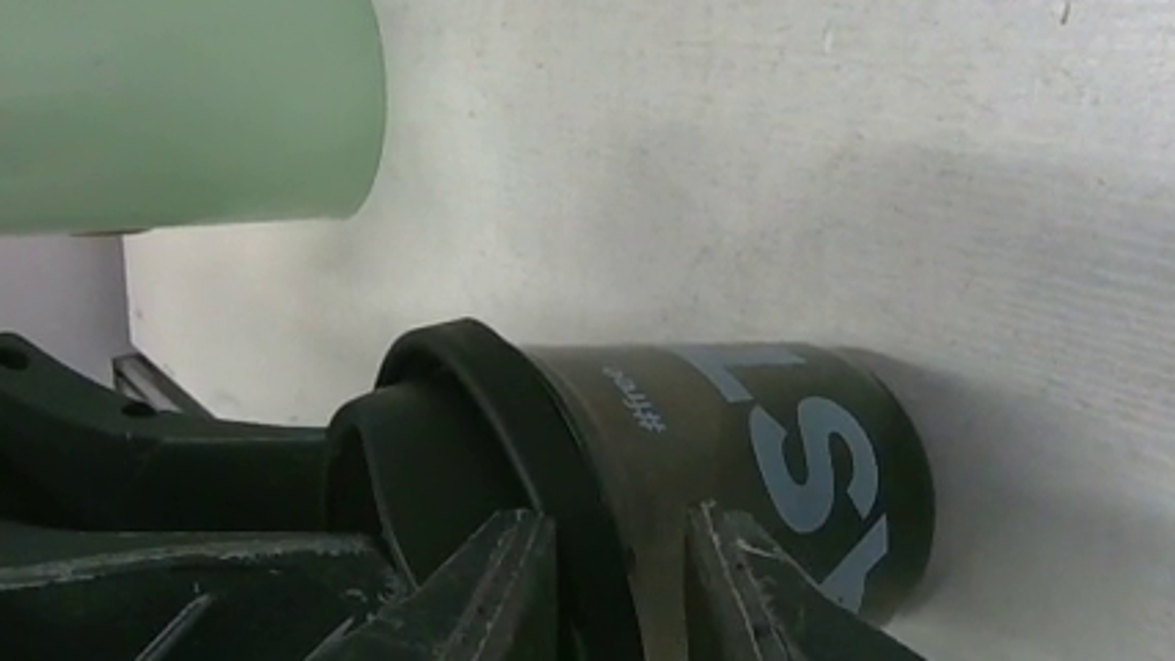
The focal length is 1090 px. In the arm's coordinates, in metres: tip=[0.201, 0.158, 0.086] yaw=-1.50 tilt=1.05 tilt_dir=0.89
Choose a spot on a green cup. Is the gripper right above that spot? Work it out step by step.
Green cup: at (61, 81)
Spot straight below the gripper: (1000, 382)
Error right in the image ≈ -0.271 m
Error up in the image ≈ 0.056 m
Image right, in the arm's axes = (cos(yaw), sin(yaw)) = (cos(-1.50), sin(-1.50)) = (0.071, -0.997)
Image up, in the arm's axes = (-sin(yaw), cos(yaw)) = (0.997, 0.071)
Move = error right · image right + error up · image up = -0.271 · (0.071, -0.997) + 0.056 · (0.997, 0.071) = (0.037, 0.274) m
Target = tip + move = (0.201, 0.158) + (0.037, 0.274) = (0.238, 0.432) m
Distance to move = √(0.037² + 0.274²) = 0.276 m
Lined up (within 0.02 m)? 0.276 ≥ 0.02, so no
